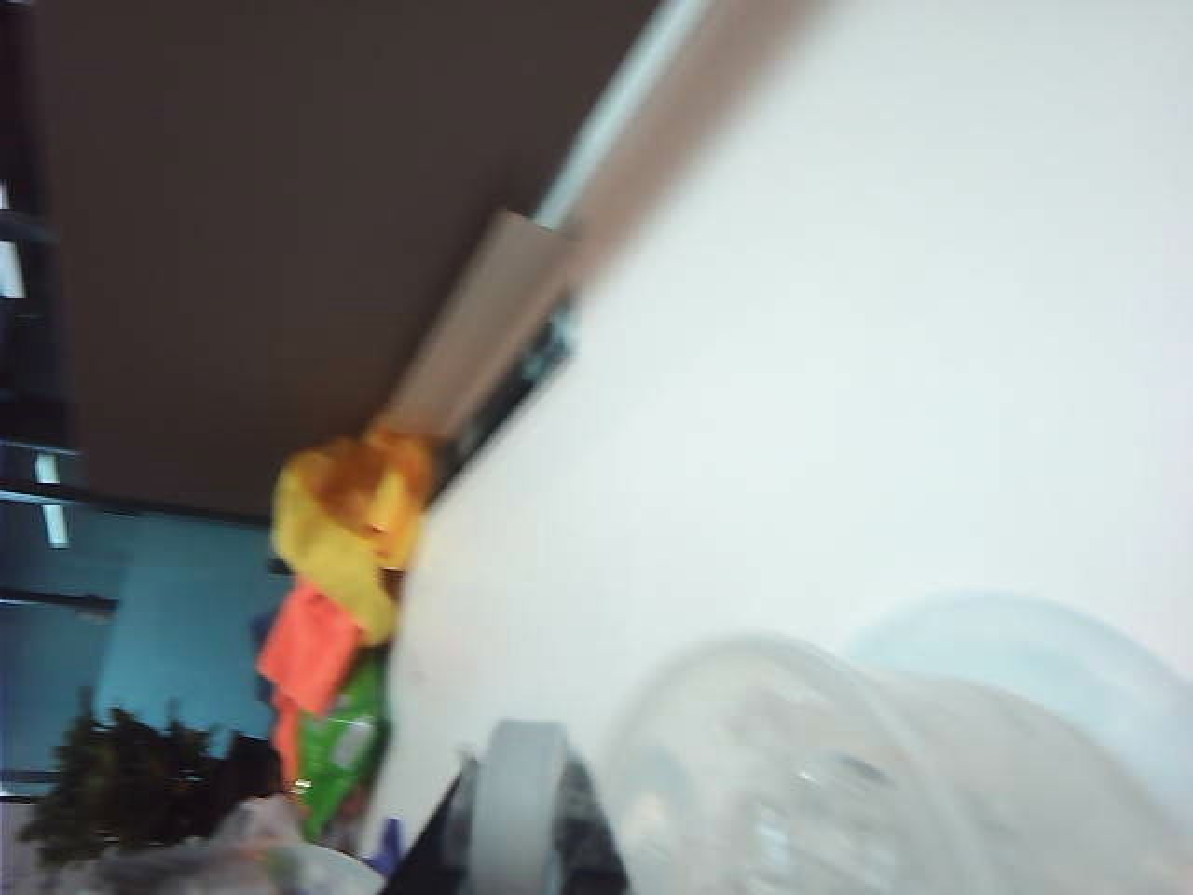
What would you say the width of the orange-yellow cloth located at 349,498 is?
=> About 14.0cm.
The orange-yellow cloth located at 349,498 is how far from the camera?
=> About 88.3cm.
